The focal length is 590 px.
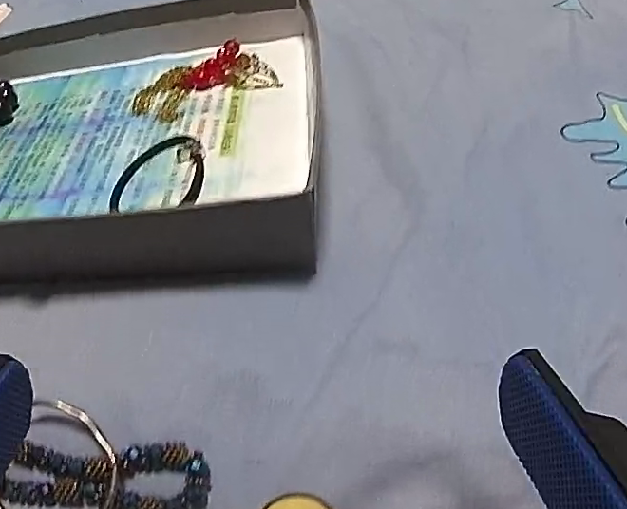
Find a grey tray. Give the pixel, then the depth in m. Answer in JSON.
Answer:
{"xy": [40, 253], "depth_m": 0.204}

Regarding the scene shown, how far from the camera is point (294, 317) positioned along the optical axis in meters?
0.20

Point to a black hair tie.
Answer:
(159, 177)

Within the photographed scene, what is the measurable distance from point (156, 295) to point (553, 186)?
0.558 ft

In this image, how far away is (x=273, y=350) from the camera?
191 mm

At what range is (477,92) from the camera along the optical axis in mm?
287

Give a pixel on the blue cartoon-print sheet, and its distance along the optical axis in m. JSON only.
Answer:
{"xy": [458, 167], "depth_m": 0.249}

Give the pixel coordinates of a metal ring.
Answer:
[97,471]

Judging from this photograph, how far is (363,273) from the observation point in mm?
213

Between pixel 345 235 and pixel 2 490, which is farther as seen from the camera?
pixel 345 235

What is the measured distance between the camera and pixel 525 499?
150 millimetres

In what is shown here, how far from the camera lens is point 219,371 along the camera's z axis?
0.615 ft

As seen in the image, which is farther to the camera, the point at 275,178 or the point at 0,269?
the point at 275,178

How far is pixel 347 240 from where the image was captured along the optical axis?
22.5 cm

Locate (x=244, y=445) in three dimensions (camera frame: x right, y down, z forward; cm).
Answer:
(-2.0, 5.8, 17.0)

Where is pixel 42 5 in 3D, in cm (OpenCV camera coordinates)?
(-23.8, -21.8, 44.2)

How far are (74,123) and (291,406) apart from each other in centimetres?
21.5

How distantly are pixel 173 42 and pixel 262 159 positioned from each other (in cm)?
13.4

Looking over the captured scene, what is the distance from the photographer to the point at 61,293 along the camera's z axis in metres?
0.21

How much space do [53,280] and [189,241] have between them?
64mm
